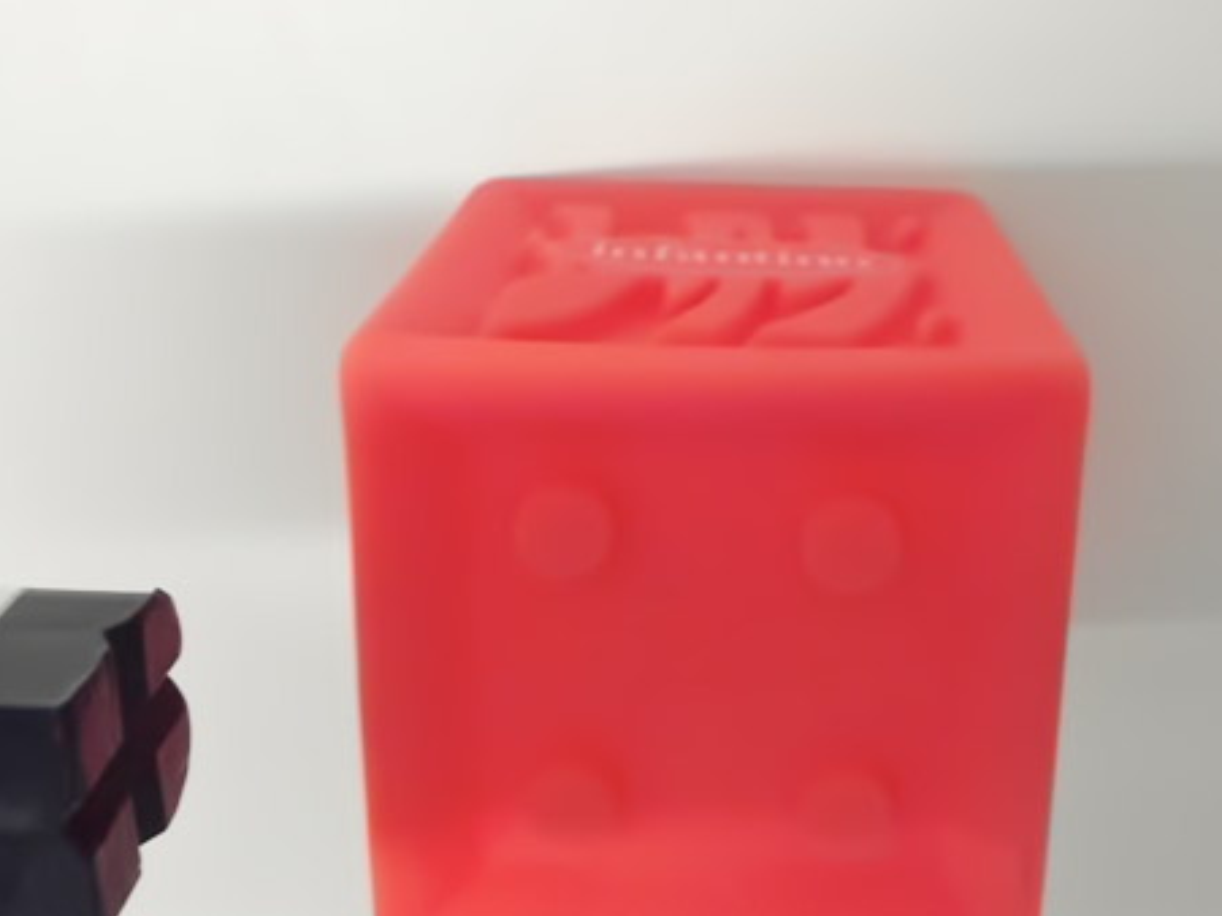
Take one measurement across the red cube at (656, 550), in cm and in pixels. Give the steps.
Physical size ≈ 5.3 cm
Endpoints: (356, 550), (1071, 550)
Apparent size = 1071 - 356 = 715 px
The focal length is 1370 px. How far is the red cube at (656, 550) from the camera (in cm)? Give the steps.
Distance from the camera = focal length · physical size / apparent size = 1370 · 5.3 / 715 = 10.2 cm
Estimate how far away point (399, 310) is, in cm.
10.7
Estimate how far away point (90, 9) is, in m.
0.139
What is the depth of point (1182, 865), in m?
0.169
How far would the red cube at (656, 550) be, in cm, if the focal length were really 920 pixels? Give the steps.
Distance from the camera = focal length · physical size / apparent size = 920 · 5.3 / 715 = 6.8 cm
